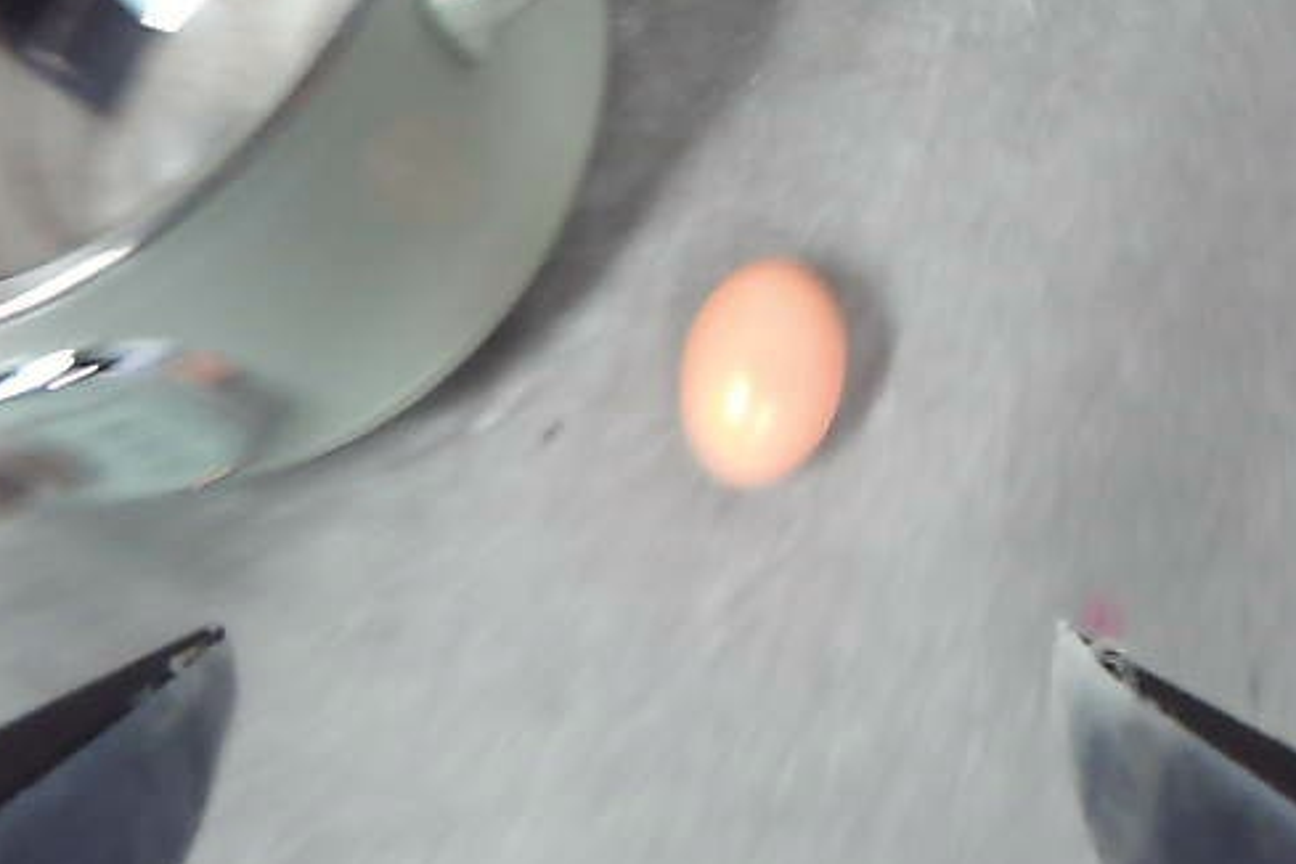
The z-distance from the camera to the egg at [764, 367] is 30 cm.
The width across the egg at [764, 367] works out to 4 cm.
